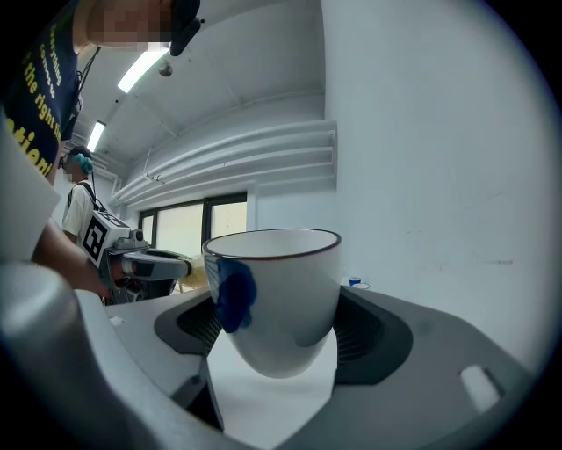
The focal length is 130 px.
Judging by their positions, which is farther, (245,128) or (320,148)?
(245,128)

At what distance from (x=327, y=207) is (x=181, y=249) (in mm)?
2624

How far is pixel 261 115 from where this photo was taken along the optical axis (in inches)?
65.49

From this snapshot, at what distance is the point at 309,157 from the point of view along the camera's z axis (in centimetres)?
150.5

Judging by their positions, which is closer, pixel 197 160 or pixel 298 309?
pixel 298 309

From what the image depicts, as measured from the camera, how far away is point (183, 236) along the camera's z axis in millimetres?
2176

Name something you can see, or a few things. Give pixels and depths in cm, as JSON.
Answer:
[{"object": "cup", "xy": [276, 295], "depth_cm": 4.4}]

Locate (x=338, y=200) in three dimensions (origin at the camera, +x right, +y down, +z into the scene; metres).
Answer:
(0.629, -0.212, 1.344)

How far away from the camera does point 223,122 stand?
1.815 m

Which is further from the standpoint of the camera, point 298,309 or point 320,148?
point 320,148

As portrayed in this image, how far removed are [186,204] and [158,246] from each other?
131.3 cm

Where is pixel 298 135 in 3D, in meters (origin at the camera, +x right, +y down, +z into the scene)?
(0.179, -0.840, 1.172)

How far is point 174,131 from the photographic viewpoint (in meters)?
1.946

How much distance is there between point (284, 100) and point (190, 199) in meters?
2.299

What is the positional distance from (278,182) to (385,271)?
139.5 cm

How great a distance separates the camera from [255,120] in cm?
167.0

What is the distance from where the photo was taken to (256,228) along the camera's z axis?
5.091ft

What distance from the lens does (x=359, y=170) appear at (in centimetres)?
68.8
